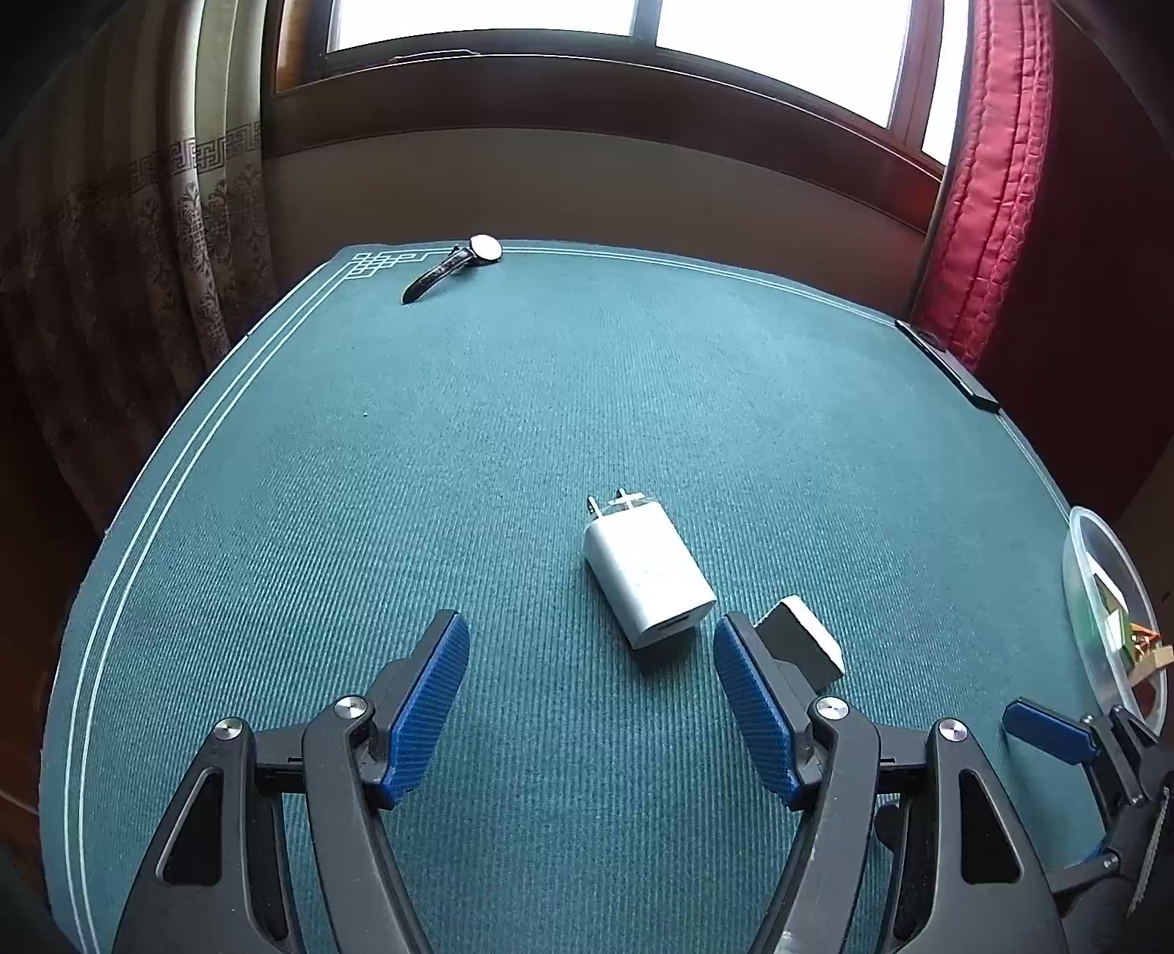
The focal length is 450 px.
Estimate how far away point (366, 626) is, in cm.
13.7
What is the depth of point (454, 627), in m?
0.108
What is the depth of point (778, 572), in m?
0.172
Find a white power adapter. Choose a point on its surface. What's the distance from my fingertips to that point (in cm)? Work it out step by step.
Where the fingertips would meet: at (586, 615), depth ≈ 13.1 cm
White power adapter: at (646, 571), depth ≈ 14.0 cm
Ahead = object depth − fingertip depth = 14.0 − 13.1 = 0.9 cm
Right of the fingertips ≈ 1.9 cm
Down from the fingertips ≈ -1.2 cm
Total distance = √(ahead² + right² + down²) = √(0.9² + 1.9² + (-1.2)²) = 2.4 cm
